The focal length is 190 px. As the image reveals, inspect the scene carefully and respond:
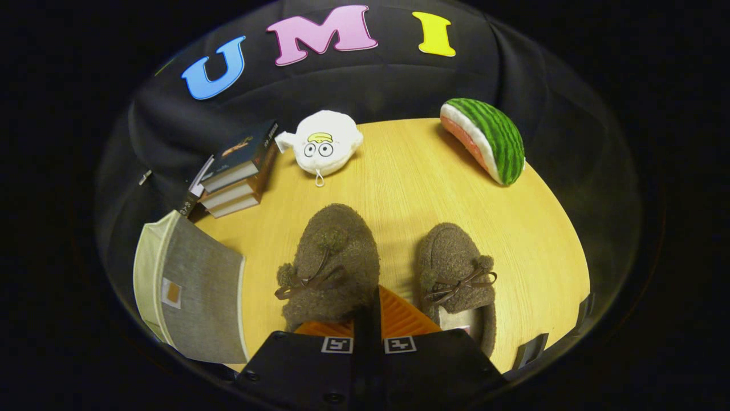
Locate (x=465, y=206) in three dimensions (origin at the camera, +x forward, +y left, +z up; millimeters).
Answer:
(310, -174, 14)

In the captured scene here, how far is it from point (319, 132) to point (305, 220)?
0.21 metres

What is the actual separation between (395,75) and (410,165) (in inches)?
18.15

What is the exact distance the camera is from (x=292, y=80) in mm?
452

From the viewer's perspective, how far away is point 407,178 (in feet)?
1.23

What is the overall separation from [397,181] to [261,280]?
0.34 metres

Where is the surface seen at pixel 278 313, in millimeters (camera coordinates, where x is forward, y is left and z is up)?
(228, 144, -182)

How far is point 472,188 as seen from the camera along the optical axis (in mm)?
335

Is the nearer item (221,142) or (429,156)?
(429,156)

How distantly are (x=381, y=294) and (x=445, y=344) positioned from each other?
2.99 inches

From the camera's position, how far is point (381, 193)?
355 mm

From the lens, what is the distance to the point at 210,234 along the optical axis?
350 millimetres

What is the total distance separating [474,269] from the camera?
0.17m

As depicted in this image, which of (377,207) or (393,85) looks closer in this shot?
(377,207)

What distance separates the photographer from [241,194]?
0.35 m

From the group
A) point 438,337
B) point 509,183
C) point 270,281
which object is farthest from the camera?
point 509,183

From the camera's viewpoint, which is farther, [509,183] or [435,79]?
[435,79]

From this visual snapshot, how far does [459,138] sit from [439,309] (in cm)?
40.9

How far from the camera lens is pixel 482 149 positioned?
306mm

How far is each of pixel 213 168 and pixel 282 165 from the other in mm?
206

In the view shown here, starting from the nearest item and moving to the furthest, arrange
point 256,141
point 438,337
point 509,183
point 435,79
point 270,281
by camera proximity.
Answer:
point 438,337
point 270,281
point 509,183
point 256,141
point 435,79

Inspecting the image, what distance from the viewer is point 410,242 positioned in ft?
0.92

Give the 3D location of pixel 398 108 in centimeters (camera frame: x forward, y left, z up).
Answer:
(62.0, -11.2, 46.6)
